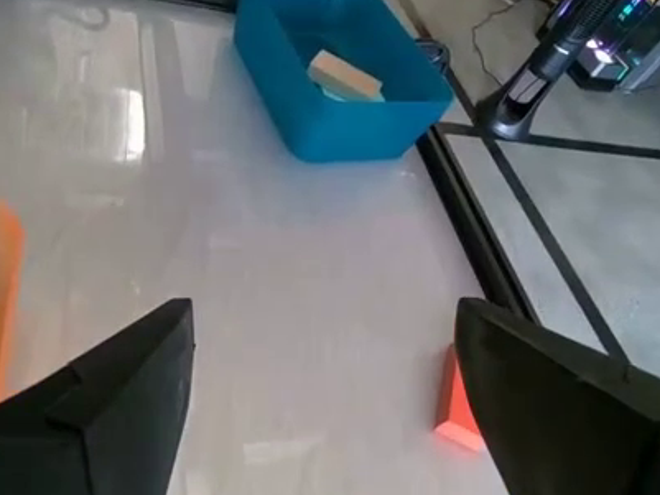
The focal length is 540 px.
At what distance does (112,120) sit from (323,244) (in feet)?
0.570

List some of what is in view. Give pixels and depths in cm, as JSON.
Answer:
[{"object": "tan block", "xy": [346, 78], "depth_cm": 44.4}]

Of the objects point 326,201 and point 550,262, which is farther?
point 550,262

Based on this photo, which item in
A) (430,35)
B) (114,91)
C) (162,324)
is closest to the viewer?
(162,324)

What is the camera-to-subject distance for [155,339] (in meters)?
0.082

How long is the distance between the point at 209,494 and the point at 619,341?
1.751 metres

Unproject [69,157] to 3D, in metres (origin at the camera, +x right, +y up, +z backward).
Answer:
(-0.170, 0.059, -0.330)

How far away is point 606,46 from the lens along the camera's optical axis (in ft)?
8.881

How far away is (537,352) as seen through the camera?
0.082 metres

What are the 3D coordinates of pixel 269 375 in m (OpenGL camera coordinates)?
(-0.034, -0.071, -0.295)

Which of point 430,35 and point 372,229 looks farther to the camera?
point 430,35

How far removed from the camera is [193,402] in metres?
0.269

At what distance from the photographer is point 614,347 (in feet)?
5.555

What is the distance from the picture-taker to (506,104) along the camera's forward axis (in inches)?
87.57

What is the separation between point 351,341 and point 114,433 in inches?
10.65

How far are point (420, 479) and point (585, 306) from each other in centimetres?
163.2

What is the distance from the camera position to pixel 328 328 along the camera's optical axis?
330 millimetres

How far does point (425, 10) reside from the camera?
270.4 cm
